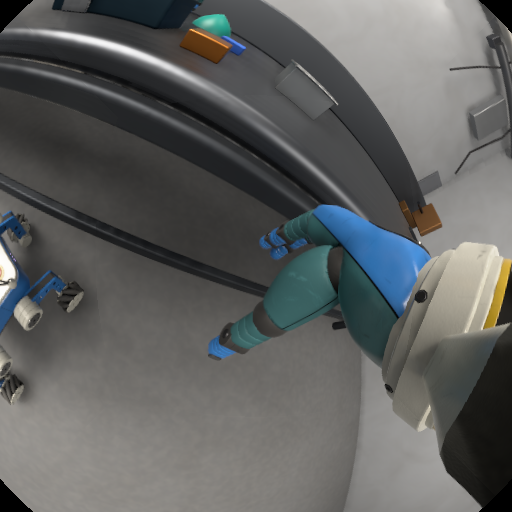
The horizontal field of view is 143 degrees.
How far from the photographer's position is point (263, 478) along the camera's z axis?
688mm

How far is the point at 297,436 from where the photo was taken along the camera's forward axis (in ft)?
3.123

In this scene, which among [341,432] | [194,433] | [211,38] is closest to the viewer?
[211,38]

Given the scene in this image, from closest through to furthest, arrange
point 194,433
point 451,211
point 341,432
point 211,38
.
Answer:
point 211,38 → point 194,433 → point 341,432 → point 451,211

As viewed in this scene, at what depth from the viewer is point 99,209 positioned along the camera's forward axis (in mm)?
762

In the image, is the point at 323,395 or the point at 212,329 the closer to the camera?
the point at 212,329

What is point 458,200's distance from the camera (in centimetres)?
130.1

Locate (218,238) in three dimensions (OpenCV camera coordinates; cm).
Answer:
(-21.7, -10.1, 116.6)

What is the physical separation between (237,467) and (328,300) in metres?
1.249

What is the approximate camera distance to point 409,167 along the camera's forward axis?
0.911 meters

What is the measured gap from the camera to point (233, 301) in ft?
3.533

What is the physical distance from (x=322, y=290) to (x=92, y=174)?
120.5cm

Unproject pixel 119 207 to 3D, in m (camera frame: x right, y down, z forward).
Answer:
(-0.674, -0.240, 0.836)

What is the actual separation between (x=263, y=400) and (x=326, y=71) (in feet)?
5.382

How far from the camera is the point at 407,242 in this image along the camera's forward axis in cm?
6.0

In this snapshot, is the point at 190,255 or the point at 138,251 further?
the point at 190,255

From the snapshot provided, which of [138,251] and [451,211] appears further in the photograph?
[451,211]

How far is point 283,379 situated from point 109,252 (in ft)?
3.823

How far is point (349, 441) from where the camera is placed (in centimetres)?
120.2

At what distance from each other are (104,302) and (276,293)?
34.25 inches

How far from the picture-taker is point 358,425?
1353 millimetres

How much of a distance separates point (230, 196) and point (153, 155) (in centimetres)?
59.3

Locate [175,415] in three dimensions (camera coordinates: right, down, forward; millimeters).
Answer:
(-351, 695, 652)
